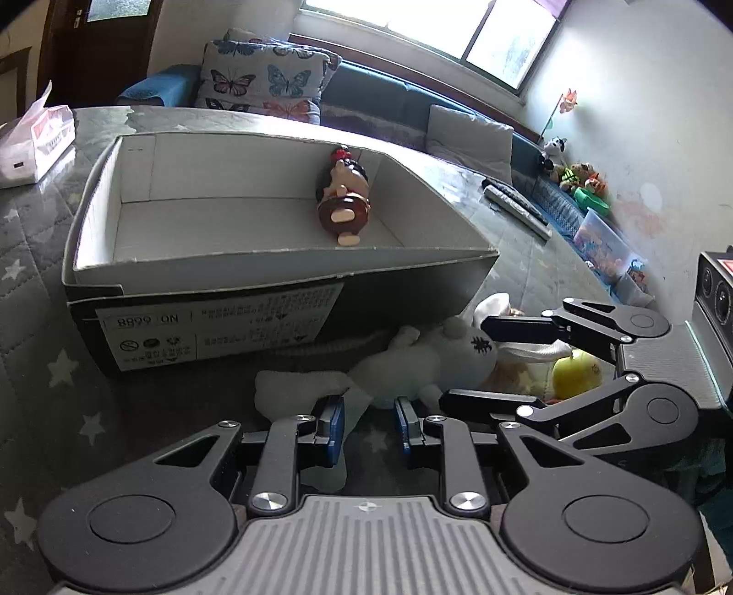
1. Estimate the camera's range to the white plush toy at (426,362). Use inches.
7.7 inches
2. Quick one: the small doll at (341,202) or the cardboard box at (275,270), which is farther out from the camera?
the small doll
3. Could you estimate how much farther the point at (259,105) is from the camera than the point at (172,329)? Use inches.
42.1 inches
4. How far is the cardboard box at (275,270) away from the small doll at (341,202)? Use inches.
5.7 inches
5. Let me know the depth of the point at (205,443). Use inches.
3.3 inches
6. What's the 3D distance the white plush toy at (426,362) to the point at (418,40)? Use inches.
107.8 inches
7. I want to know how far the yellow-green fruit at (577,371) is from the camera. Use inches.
9.5 inches
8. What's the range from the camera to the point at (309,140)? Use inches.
11.4 inches
